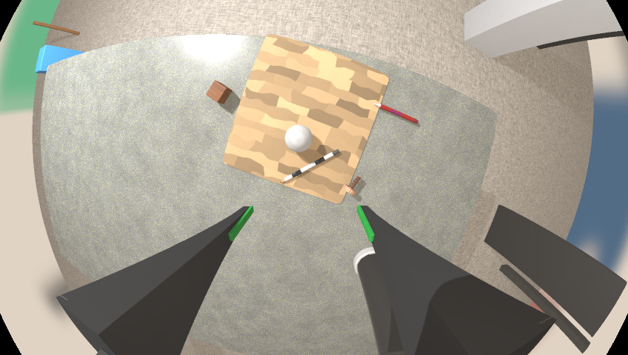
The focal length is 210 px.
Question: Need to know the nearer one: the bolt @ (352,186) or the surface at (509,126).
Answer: The bolt @ (352,186)

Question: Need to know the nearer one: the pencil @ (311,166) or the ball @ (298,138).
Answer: The ball

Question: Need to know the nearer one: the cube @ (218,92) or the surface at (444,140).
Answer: The cube @ (218,92)

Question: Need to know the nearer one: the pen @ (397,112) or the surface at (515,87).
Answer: The pen @ (397,112)

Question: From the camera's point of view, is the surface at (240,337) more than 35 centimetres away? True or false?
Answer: True

